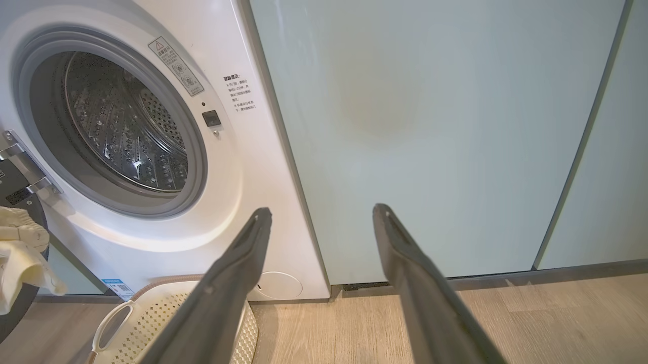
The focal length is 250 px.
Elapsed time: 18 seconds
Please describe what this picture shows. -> A two-fingered gripper is positioned in front of an open front-loading washing machine, with a perforated basket on the wooden floor and smooth pale panels to the right.
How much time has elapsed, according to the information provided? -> The elapsed time is 18 seconds.
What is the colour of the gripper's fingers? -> Dark grey
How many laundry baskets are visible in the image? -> One
Based on this photo, what's the distance between the spot at pixel [243, 139] and the spot at pixel [574, 148]? Give it in millimeters. A rough figure will do. -> approximately 486 mm
